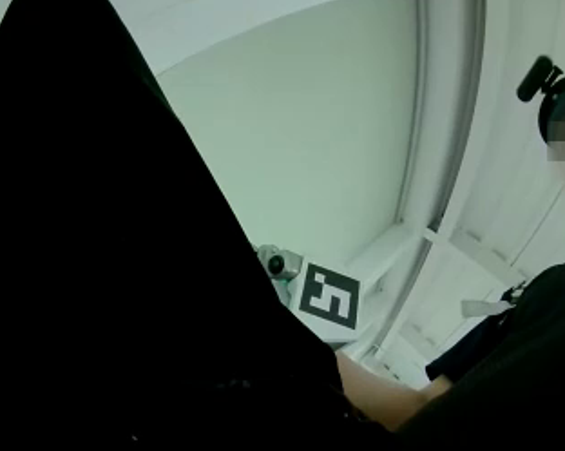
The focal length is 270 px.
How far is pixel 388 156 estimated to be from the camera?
1.64 m

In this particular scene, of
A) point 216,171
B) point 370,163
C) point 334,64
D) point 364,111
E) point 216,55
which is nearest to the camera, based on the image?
point 216,55

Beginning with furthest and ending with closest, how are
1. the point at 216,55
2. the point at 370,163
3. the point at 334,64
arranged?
the point at 370,163 > the point at 334,64 > the point at 216,55

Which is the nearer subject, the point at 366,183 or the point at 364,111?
the point at 364,111

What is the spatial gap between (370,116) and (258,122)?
670 mm

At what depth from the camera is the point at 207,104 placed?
707 millimetres

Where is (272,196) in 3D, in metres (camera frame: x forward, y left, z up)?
(1.085, 0.036, 0.111)

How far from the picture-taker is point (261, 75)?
2.605 feet

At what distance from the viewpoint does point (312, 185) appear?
1239 millimetres

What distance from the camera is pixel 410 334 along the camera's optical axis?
3.51 m

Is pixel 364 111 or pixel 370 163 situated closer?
pixel 364 111

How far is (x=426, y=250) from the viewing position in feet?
8.19

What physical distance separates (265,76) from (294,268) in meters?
0.73

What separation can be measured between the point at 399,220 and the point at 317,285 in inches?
88.50

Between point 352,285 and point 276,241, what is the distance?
100.3 cm

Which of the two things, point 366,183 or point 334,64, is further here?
point 366,183

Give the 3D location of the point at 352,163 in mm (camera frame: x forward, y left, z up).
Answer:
(1392, -334, 295)

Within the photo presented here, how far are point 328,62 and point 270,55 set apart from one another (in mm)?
271

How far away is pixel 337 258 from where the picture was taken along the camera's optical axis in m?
1.86

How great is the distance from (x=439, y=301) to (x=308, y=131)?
266.2 centimetres

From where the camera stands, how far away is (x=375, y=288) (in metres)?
3.05

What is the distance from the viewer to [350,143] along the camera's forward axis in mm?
1291

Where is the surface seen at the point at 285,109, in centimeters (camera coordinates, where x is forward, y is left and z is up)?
(92.0, -2.1, 37.5)
